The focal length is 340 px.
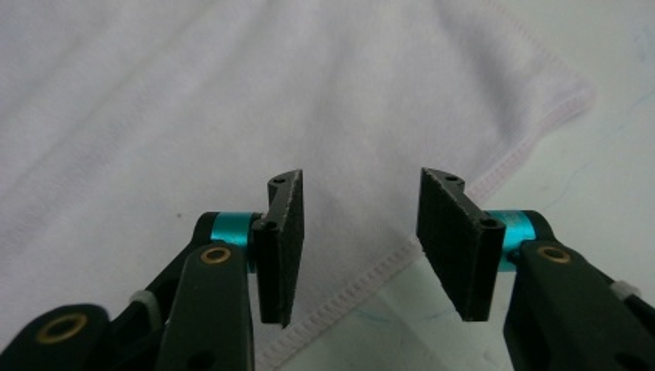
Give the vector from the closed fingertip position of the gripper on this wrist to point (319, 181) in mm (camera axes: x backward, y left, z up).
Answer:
(-15, 12, 10)

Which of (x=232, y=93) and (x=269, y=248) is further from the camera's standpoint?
(x=232, y=93)

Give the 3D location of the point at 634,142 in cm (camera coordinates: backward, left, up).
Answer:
(-12.5, -11.6, 1.6)

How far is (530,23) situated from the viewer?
0.506 feet

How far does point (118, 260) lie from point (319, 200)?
7.6cm

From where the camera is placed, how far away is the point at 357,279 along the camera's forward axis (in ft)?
0.368

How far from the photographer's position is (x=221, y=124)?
0.142 m

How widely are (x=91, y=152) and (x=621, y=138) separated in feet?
0.685

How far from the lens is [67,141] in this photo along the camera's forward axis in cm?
13.8

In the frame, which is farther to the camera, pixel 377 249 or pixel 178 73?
pixel 178 73

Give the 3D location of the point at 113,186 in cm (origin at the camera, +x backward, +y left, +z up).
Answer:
(-13.1, 8.4, 0.0)

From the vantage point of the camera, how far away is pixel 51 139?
13.9 cm

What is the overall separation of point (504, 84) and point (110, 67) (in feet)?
0.574

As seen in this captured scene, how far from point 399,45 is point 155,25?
0.386 ft

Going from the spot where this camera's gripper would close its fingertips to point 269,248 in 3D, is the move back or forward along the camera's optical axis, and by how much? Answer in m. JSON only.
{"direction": "back", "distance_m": 0.042}

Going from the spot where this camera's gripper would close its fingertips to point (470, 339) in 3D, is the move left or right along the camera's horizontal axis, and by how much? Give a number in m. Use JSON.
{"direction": "right", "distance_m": 0.035}

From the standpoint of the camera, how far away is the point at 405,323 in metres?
0.106

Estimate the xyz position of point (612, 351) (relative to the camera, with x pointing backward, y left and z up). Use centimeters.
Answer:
(-4.6, -4.0, -2.3)

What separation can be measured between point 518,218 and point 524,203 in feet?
0.162

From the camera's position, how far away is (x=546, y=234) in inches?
2.92

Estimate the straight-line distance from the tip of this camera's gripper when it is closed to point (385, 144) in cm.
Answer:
3.5

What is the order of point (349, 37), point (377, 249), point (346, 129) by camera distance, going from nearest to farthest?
1. point (377, 249)
2. point (346, 129)
3. point (349, 37)

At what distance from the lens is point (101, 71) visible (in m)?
0.152

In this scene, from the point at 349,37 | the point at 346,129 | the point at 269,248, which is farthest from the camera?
the point at 349,37

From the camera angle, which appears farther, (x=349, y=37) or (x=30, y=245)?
(x=349, y=37)

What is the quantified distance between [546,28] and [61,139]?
0.218 m

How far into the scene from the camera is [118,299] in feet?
0.372
